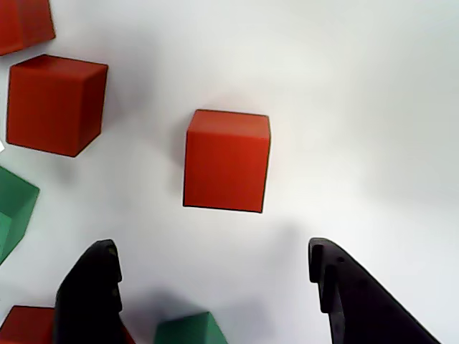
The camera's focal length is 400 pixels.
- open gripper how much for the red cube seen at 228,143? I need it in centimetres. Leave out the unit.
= 1.9
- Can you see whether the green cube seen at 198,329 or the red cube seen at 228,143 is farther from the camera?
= green cube
